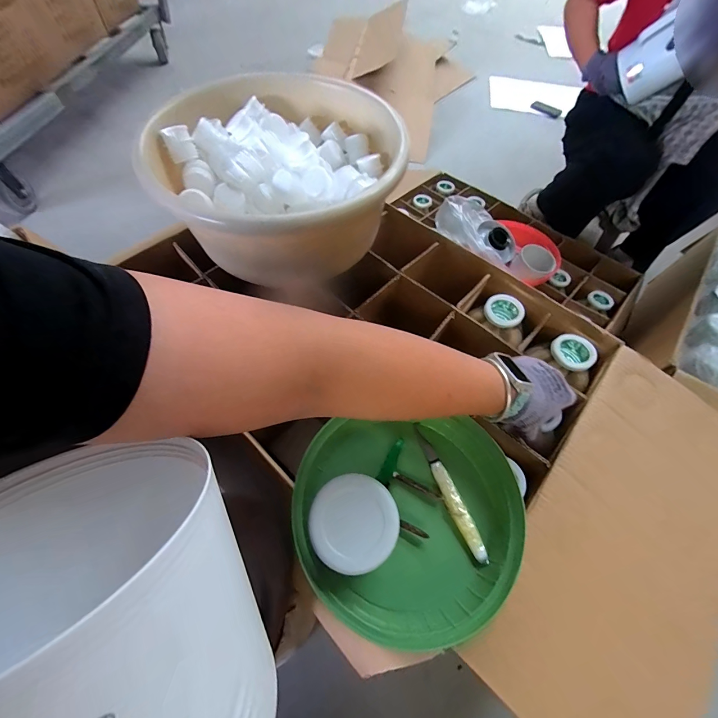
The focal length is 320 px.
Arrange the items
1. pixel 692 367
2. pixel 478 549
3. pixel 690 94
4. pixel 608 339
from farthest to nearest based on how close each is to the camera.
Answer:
pixel 690 94, pixel 692 367, pixel 608 339, pixel 478 549

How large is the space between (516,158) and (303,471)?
192.0cm

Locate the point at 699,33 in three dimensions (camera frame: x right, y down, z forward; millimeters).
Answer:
(725, -691, 691)

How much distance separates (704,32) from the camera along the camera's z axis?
684 millimetres

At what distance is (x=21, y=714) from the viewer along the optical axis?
0.09 meters

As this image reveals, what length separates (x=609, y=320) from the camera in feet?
2.53

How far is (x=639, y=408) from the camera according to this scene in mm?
441

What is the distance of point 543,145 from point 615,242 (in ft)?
3.07

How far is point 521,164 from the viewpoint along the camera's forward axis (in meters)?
1.62

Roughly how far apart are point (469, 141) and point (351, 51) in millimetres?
752

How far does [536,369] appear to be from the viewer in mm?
376

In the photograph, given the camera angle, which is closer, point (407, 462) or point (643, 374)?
point (407, 462)

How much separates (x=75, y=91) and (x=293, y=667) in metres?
2.27

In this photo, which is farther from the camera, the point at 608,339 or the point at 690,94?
the point at 690,94

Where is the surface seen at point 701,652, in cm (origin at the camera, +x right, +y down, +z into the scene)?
(35.0, 30.0, 33.2)

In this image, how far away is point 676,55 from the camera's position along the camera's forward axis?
732mm

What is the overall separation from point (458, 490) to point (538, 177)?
69.61 inches

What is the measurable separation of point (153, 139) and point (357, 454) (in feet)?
1.64

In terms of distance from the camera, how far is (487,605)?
0.29 meters

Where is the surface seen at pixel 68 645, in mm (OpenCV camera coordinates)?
(-82, 81, 91)

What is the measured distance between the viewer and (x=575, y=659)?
33.4cm

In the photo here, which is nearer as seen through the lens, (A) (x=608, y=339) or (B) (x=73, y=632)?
(B) (x=73, y=632)

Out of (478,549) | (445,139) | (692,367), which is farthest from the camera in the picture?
(445,139)
